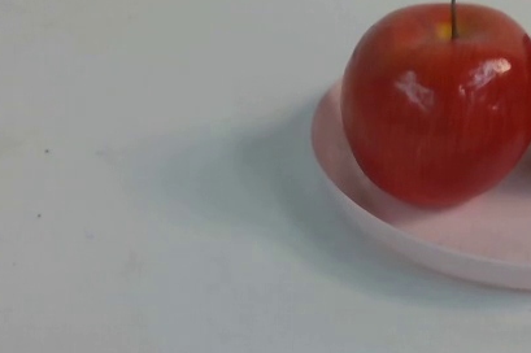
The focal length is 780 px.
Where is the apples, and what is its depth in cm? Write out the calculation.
Position in the image: (442, 100)
Edges: (398, 11), (487, 189)
Size in pixels = sqrt((487 - 398)^2 + (189 - 11)^2) = 199 px
Actual size: about 8.0 cm
Depth = focal length * actual size / size in pixels = 780 * 8.0 / 199 = 31.4 cm
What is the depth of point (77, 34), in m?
0.494
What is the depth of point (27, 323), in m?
0.306
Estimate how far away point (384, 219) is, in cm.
33.9
